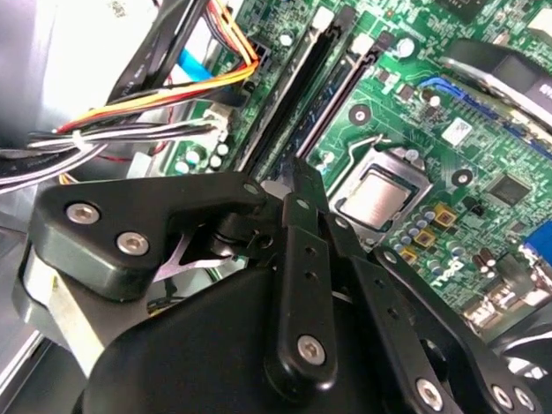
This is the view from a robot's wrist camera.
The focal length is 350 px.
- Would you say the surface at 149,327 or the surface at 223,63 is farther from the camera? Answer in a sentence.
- My answer is the surface at 223,63.
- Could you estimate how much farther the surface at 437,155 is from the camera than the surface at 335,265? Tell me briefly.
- 9.1 centimetres more distance.
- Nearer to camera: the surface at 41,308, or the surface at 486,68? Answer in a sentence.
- The surface at 41,308 is closer to the camera.
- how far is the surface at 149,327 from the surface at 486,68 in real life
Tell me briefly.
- Approximately 12.8 centimetres.
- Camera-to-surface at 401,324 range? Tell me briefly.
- About 8.4 centimetres from the camera.
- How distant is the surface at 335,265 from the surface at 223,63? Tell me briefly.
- Roughly 12.2 centimetres in a straight line.
